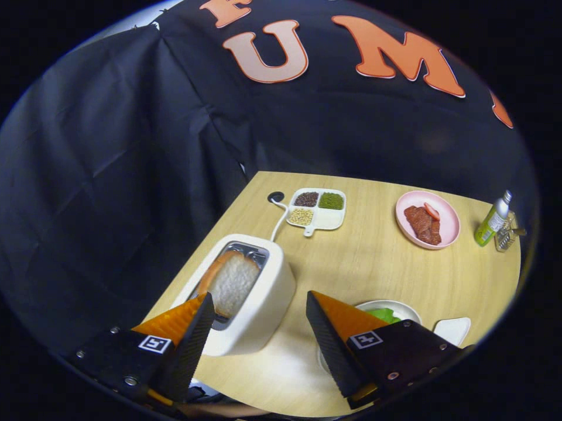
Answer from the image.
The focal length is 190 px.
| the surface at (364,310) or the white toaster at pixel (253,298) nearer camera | The white toaster at pixel (253,298) |
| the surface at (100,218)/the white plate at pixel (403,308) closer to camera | The white plate at pixel (403,308) |
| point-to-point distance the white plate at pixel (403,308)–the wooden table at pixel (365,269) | 0.139 metres |
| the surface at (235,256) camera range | 0.227 metres |
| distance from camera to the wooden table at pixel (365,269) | 0.372 metres |
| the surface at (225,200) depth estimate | 0.977 metres |
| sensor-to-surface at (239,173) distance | 0.971 metres |
